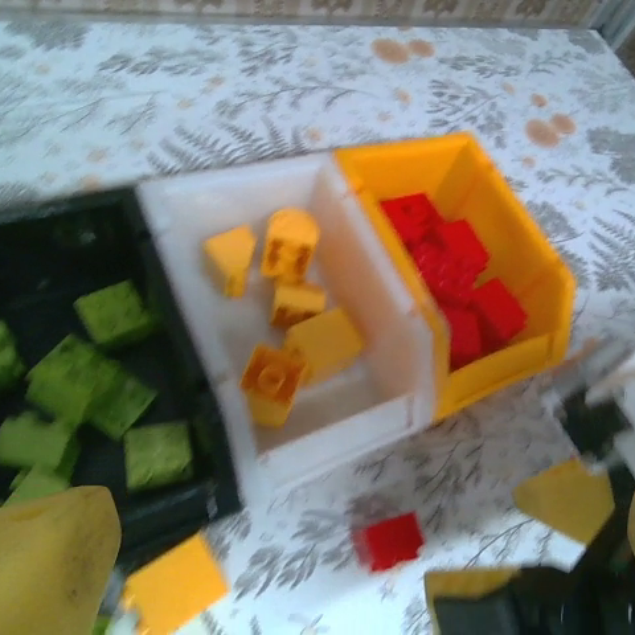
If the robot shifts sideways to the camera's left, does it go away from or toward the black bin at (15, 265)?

toward

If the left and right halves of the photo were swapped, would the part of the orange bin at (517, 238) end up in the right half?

no

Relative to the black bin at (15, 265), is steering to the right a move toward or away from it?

away from

